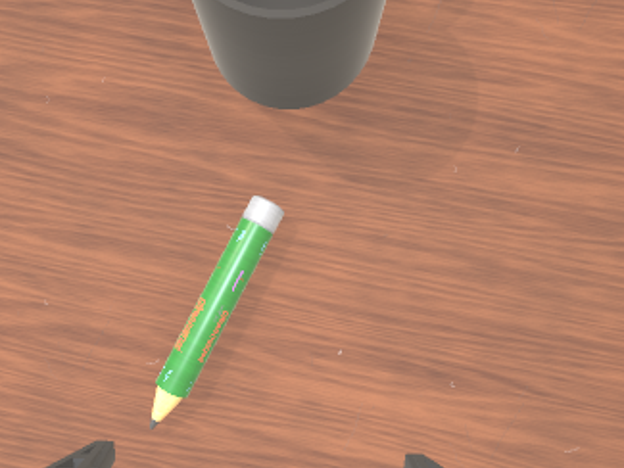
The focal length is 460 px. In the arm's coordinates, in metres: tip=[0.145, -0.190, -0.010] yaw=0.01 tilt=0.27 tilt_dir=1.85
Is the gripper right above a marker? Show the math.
Marker: pixel (216, 305)
Going straight down, the gripper lands at: (275, 397)
Gap right in the image ≈ -0.031 m
Gap up in the image ≈ 0.047 m
Image right, in the arm's axes = (cos(yaw), sin(yaw)) = (cos(0.01), sin(0.01)) = (1.000, 0.010)
Image up, in the arm's axes = (-sin(yaw), cos(yaw)) = (-0.010, 1.000)
Move = gap right × image right + gap up × image up = -0.031 × (1.000, 0.010) + 0.047 × (-0.010, 1.000) = (-0.031, 0.047) m
New position = tip + move = (0.145, -0.190) + (-0.031, 0.047) = (0.114, -0.143) m
Distance to move = √((-0.031)² + 0.047²) = 0.056 m
Lined up (within 0.02 m)? 0.056 ≥ 0.02, so no
